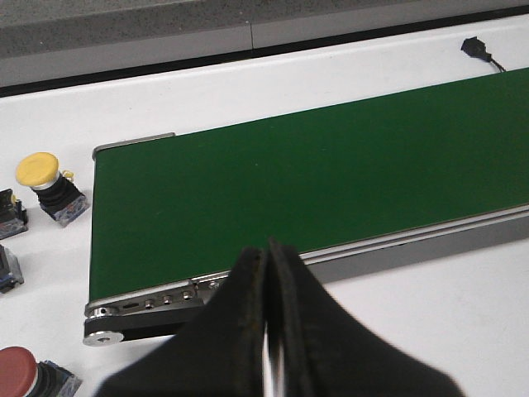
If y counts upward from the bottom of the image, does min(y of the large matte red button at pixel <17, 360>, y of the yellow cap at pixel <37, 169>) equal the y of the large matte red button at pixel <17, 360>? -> yes
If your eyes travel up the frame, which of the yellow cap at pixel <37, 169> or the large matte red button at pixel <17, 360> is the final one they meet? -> the yellow cap
